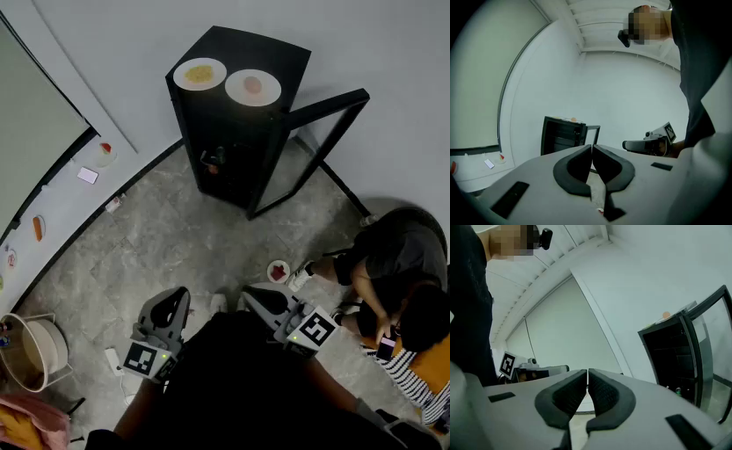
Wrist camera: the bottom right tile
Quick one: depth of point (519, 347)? ~1.88 m.
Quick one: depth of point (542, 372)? ~0.18 m.
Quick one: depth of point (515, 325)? ~1.90 m.
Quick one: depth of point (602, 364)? ~1.21 m.
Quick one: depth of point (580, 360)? ~1.32 m.
